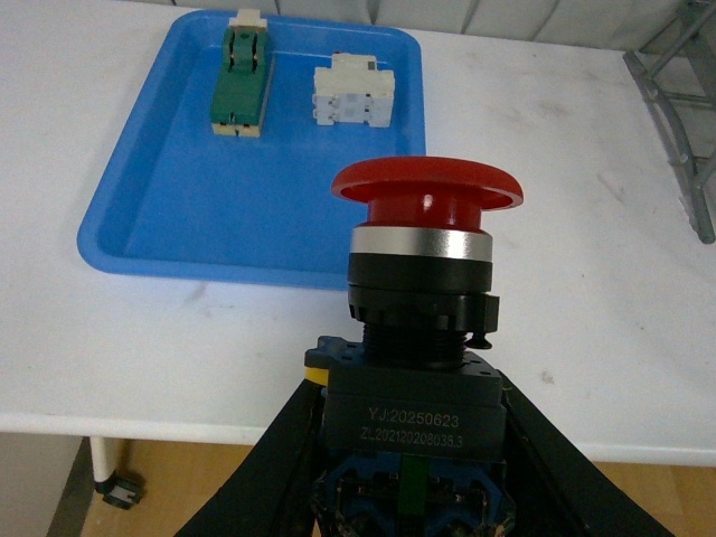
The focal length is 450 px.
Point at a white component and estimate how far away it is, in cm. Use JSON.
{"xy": [354, 92], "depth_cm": 41.7}
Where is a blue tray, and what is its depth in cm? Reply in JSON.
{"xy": [197, 204], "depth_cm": 38.4}
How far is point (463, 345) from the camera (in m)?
0.082
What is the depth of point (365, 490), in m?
0.074
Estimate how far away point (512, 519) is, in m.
0.076
